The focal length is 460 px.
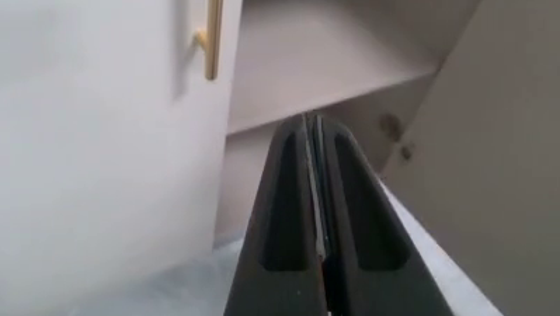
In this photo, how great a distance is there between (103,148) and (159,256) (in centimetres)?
31.1

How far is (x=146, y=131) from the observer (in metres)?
0.443

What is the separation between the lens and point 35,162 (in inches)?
15.68

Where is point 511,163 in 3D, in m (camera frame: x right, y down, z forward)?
(0.346, 0.008, 0.683)

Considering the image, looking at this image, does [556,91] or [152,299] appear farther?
[152,299]

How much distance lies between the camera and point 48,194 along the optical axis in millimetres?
446

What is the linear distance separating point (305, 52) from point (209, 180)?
241 mm

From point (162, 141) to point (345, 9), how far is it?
1.464 feet

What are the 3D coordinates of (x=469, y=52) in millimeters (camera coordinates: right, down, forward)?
(274, -153, 660)

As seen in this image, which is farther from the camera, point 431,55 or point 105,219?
point 431,55

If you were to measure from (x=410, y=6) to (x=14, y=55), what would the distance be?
0.610 m

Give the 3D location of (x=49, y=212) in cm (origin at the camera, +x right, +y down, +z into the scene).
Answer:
(-23.8, 5.7, 47.1)

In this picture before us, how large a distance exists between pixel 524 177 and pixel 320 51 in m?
0.356

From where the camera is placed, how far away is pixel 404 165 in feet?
2.794

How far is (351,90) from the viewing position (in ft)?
2.142

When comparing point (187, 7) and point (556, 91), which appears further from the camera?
point (556, 91)

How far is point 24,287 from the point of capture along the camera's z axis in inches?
22.22

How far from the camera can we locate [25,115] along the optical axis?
349 mm

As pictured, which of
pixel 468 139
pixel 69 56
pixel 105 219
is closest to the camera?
pixel 69 56

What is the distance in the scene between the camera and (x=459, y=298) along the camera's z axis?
36.65 inches

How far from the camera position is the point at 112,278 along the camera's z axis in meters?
0.677

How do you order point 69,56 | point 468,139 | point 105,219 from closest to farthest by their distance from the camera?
point 69,56
point 105,219
point 468,139

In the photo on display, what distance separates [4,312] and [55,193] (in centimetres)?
25.5
